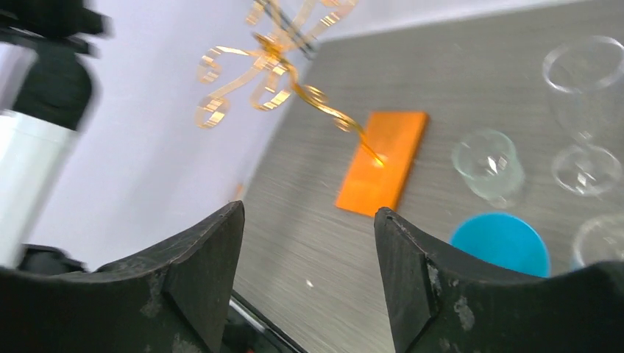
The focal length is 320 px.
<question>Forward gap along the gripper's axis between gripper tips and the blue cup at (494, 235), in inches? Number only.</question>
<answer>3.1</answer>
<question>Where does the blue cup at (494, 235) sit, left or right, with respect to the gripper?</question>
<answer>right</answer>
